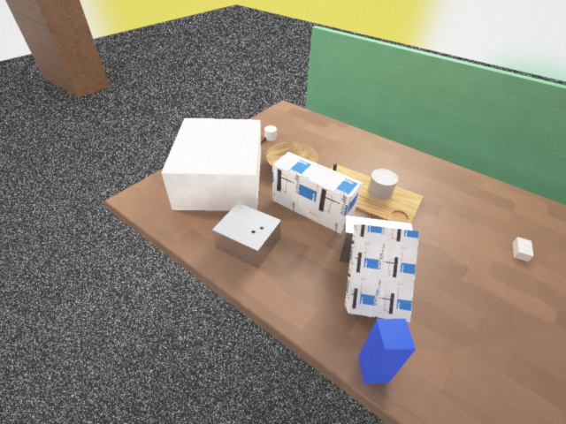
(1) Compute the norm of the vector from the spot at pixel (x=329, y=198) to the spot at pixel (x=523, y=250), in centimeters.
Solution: 35.8 centimeters.
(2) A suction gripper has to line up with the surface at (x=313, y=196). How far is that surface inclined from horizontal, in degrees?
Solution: 90°.
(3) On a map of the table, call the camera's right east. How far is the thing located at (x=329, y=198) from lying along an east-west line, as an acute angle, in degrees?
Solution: 34°.
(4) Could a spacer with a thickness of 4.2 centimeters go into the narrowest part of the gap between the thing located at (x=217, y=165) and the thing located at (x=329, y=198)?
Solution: No.
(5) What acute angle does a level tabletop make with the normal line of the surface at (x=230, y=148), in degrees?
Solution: 90°.
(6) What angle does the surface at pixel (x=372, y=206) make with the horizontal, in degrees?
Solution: 0°.
